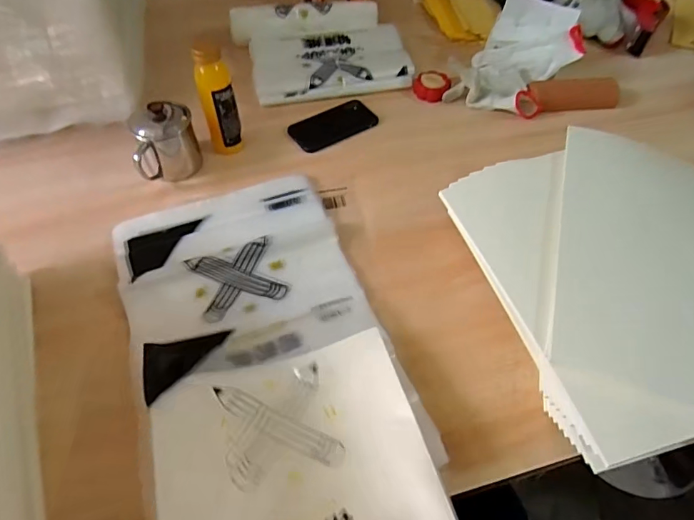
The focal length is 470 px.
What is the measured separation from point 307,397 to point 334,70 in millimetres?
593

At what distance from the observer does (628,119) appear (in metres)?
0.831

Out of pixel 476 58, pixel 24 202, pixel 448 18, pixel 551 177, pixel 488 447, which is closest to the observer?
pixel 488 447

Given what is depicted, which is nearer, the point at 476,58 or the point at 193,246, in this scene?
the point at 193,246

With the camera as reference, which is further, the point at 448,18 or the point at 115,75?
the point at 448,18

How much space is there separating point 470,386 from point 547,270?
6.27 inches

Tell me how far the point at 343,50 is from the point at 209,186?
0.376m

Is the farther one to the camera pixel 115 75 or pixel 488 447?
pixel 115 75

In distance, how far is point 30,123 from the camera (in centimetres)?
76.6

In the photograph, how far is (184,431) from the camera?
0.448m

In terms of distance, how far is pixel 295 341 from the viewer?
0.565 m

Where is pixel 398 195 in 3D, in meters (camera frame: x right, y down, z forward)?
(0.078, -0.098, 0.709)

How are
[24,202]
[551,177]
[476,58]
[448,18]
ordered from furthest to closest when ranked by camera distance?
[448,18]
[476,58]
[24,202]
[551,177]

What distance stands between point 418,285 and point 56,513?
46.0 cm

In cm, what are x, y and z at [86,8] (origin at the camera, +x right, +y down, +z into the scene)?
(-36.9, -35.6, 66.4)

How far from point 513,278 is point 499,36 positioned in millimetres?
533

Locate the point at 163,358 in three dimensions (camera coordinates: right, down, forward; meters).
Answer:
(-0.198, 0.107, 0.508)

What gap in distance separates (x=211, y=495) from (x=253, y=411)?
0.087 metres

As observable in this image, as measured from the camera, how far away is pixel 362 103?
32.56 inches

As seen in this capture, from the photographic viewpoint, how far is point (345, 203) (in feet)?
2.312

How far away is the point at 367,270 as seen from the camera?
2.054 feet

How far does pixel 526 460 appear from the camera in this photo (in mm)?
489

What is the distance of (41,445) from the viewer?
19.45 inches
